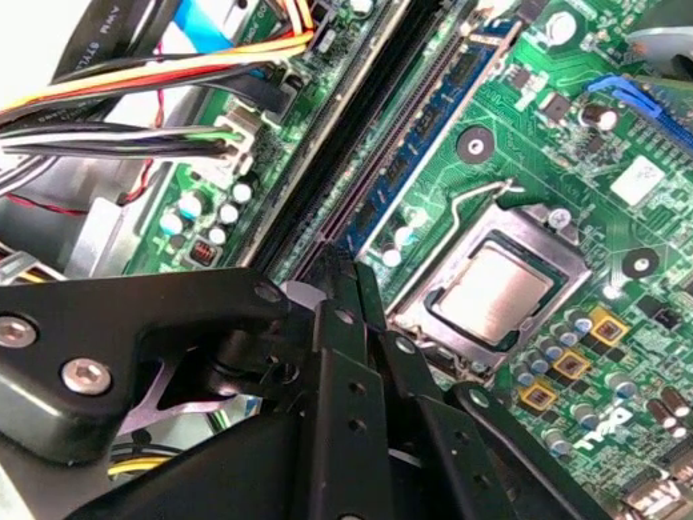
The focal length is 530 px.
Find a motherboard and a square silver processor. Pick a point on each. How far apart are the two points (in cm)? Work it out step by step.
Motherboard: pixel (529, 192), depth ~ 17.6 cm
Square silver processor: pixel (499, 290), depth ~ 18.8 cm
Gap in the image plane ~ 3.3 cm
Depth gap = 18.8 - 17.6 = 1.2 cm
Total distance = sqrt(gap in the image plane**2 + depth gap**2) = sqrt(3.3**2 + 1.2**2) = 3.5 cm
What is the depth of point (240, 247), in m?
0.182
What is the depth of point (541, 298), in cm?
18.9
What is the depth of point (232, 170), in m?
0.157
